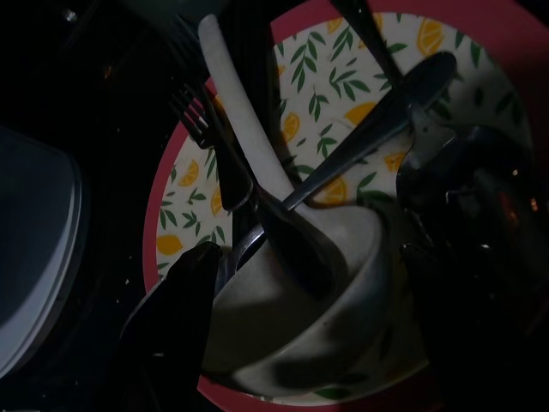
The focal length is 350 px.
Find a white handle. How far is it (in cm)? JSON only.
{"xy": [258, 150], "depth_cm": 16.9}
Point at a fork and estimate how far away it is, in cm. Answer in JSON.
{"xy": [235, 180], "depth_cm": 16.6}
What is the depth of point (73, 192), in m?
0.29
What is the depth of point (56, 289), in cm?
26.2
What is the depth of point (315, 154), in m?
0.17
